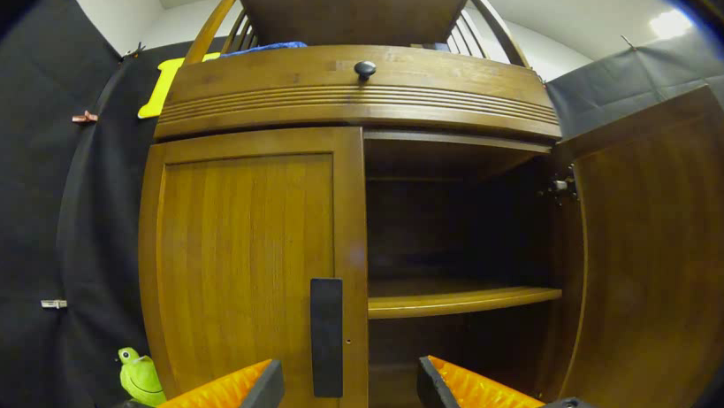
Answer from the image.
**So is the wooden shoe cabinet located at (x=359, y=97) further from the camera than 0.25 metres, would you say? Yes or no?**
Yes

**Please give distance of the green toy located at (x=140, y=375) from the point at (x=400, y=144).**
About 0.660 metres

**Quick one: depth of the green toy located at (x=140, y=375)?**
About 0.314 metres

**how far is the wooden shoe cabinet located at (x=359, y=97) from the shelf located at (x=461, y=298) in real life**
About 0.308 metres

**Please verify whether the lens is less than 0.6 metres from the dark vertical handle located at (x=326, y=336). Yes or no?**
Yes

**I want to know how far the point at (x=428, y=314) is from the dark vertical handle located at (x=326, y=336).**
About 0.112 metres

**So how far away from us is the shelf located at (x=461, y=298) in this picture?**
About 0.308 metres

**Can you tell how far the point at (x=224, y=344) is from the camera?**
About 0.273 metres

